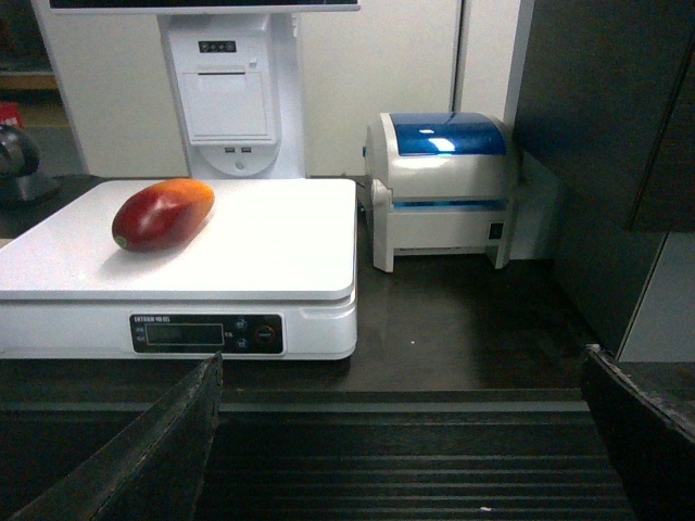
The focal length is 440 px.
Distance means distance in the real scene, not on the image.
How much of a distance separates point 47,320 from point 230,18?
1.359 ft

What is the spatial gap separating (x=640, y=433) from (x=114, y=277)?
40.0 cm

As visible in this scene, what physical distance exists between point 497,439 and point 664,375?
0.524ft

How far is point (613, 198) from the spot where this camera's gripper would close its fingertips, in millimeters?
275

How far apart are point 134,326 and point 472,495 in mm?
371

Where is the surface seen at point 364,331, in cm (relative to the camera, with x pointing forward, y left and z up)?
(45.7, -1.0, -6.4)

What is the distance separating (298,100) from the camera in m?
0.64

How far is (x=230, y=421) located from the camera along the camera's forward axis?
1.305 feet

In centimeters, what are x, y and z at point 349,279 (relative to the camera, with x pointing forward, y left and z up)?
(37.8, 0.4, -0.8)

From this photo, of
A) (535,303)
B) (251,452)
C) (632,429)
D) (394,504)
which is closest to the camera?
(632,429)

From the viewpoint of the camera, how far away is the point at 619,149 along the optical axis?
29.6cm

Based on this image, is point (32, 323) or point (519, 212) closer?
point (32, 323)

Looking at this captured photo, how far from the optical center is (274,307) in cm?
36.9

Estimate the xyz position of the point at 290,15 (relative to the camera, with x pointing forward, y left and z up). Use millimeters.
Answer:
(585, 86, 344)

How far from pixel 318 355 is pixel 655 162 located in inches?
11.21

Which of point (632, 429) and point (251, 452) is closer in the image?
point (632, 429)

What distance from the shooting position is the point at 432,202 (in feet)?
1.71

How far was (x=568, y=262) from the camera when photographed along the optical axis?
506mm

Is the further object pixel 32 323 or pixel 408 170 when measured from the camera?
pixel 408 170

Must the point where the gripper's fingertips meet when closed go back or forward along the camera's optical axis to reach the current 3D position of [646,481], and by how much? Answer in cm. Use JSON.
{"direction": "back", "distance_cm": 2.3}

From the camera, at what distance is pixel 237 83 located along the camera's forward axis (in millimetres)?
576

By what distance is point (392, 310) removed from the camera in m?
0.49

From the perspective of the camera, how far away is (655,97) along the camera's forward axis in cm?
26.0

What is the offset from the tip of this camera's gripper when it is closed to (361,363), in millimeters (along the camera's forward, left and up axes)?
(312, 3, -65)

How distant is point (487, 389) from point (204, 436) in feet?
1.11

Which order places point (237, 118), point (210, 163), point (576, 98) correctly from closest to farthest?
point (576, 98) < point (237, 118) < point (210, 163)

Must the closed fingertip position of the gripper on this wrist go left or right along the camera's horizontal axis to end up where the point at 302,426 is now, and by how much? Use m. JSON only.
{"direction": "left", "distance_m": 0.057}
